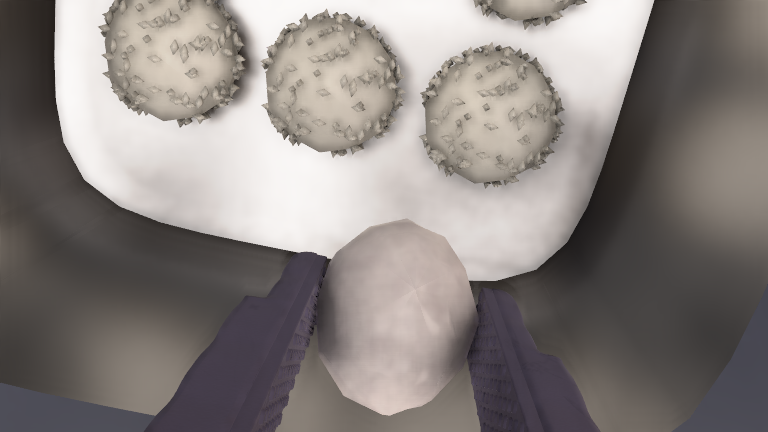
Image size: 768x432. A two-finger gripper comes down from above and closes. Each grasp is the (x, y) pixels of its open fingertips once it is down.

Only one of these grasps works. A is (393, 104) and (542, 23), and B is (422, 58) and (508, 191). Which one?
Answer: B

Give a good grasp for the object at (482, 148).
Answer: [[413, 156], [552, 56]]

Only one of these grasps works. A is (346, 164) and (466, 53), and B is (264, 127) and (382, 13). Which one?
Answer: B

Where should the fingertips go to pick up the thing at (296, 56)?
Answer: [[279, 9], [385, 155]]

